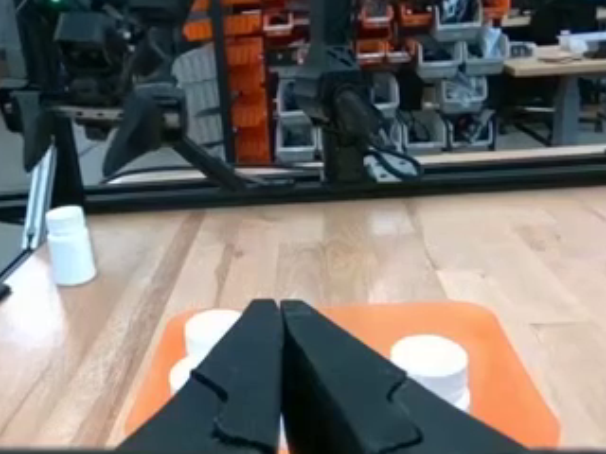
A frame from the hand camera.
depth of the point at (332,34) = 708 millimetres
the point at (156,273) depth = 589 millimetres
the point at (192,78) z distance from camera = 2567 millimetres
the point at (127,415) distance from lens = 387 millimetres
